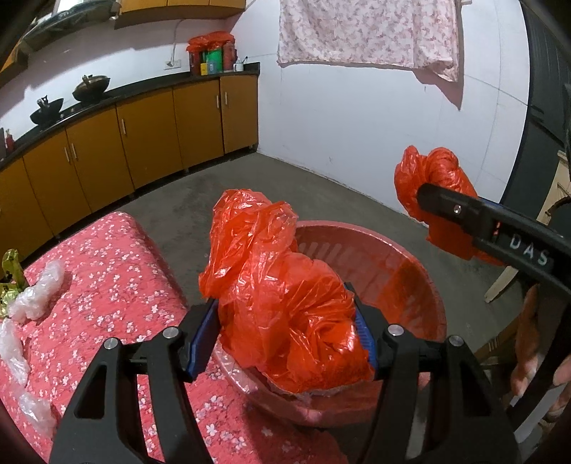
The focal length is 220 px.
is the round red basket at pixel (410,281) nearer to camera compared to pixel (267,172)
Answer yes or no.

Yes.

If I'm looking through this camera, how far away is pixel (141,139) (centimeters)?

118.0

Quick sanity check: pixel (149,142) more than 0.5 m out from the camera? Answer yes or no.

Yes.

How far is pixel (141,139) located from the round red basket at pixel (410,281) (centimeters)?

164.2

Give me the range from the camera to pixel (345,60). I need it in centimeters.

99.4

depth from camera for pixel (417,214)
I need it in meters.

0.139

